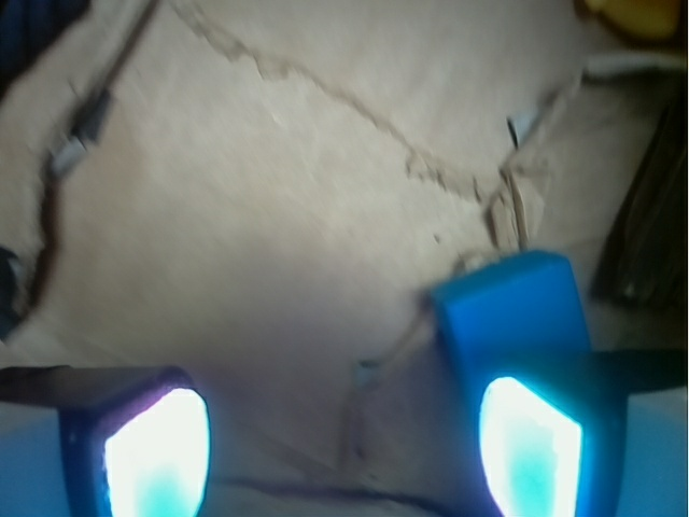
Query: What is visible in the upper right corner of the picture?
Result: A yellow, rounded object
Query: Looking at this photo, what's the depth of the blue block at (511, 306)?
Result: Estimated at 74 millimeters.
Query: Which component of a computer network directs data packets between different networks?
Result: A router
Query: Not the pixel distance, the real one: how far is the blue block at (511, 306) from point (58, 33)?
Result: roughly 128 millimeters
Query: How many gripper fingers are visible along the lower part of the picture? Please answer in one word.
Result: Two
Query: Let me know the depth of point (58, 33).
Result: 82 millimeters, roughly.
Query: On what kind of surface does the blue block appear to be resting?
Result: The blue block is resting on a worn, torn beige surface.
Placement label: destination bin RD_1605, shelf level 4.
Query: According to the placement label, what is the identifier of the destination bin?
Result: RD_1605
